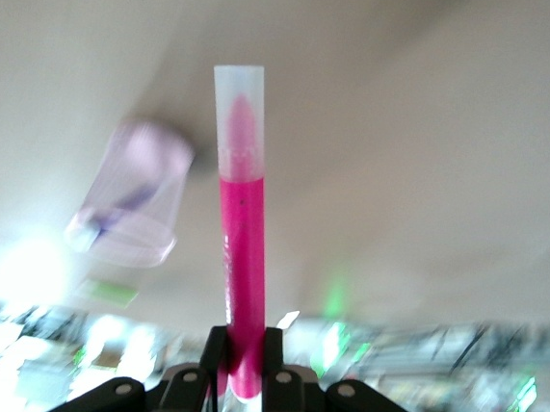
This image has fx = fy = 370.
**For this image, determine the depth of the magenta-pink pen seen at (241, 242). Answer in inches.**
5.1

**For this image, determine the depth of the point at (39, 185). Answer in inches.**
18.1

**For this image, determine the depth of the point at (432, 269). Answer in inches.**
21.4

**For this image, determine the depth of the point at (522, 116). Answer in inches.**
11.1

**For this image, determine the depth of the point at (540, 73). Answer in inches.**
9.7

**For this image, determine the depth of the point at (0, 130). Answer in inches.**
14.5

